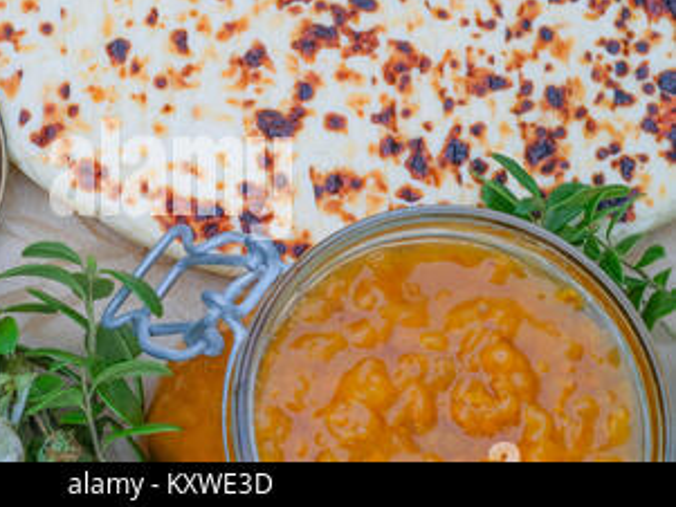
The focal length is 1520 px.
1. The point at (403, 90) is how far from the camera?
303 mm, roughly.
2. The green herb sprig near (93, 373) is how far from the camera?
271 mm, roughly.
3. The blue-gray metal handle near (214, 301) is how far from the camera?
251 mm, roughly.
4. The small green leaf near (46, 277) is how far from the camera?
277 mm, roughly.
